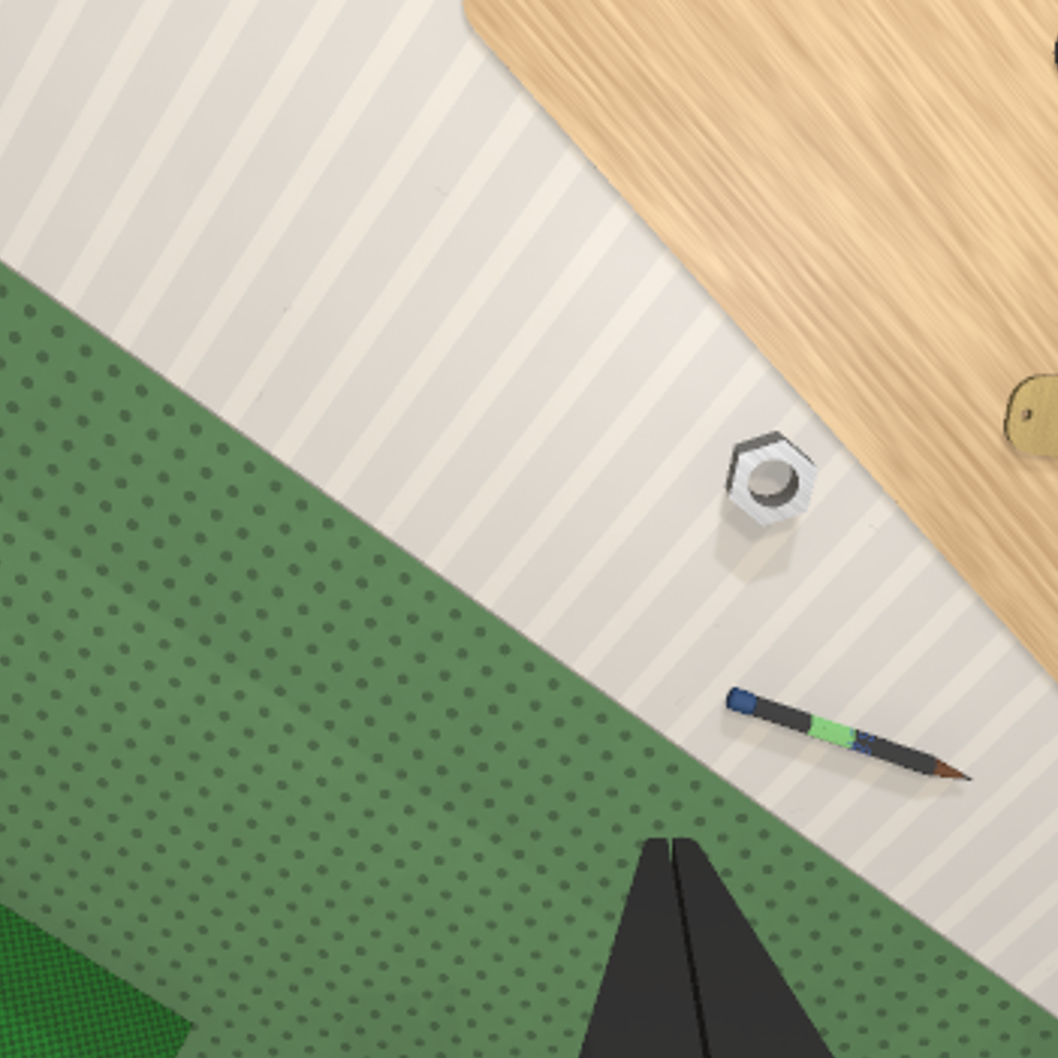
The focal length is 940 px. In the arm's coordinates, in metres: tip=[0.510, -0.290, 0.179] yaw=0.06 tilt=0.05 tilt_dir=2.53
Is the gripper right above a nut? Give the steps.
Nut: at (779, 501)
Going straight down, the gripper lands at: (638, 426)
Gap right in the image ≈ 0.047 m
Gap up in the image ≈ -0.023 m
Image right, in the arm's axes = (cos(yaw), sin(yaw)) = (cos(0.06), sin(0.06)) = (0.998, 0.060)
Image up, in the arm's axes = (-sin(yaw), cos(yaw)) = (-0.060, 0.998)
Move = gap right × image right + gap up × image up = 0.047 × (0.998, 0.060) + (-0.023) × (-0.060, 0.998) = (0.048, -0.020) m
Goal = tip + move = (0.510, -0.290) + (0.048, -0.020) = (0.558, -0.310) m
Length of the move = √(0.048² + (-0.020)²) = 0.052 m
Lined up (within 0.02 m)? 0.052 ≥ 0.02, so no
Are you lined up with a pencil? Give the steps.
Pencil: at (839, 733)
Going straight down, the gripper lands at: (638, 426)
Gap right in the image ≈ 0.074 m
Gap up in the image ≈ -0.110 m
Image right, in the arm's axes = (cos(yaw), sin(yaw)) = (cos(0.06), sin(0.06)) = (0.998, 0.060)
Image up, in the arm's axes = (-sin(yaw), cos(yaw)) = (-0.060, 0.998)
Move = gap right × image right + gap up × image up = 0.074 × (0.998, 0.060) + (-0.110) × (-0.060, 0.998) = (0.080, -0.105) m
Goal = tip + move = (0.510, -0.290) + (0.080, -0.105) = (0.590, -0.395) m
Length of the move = √(0.080² + (-0.105)²) = 0.132 m
Lined up (within 0.02 m)? 0.132 ≥ 0.02, so no
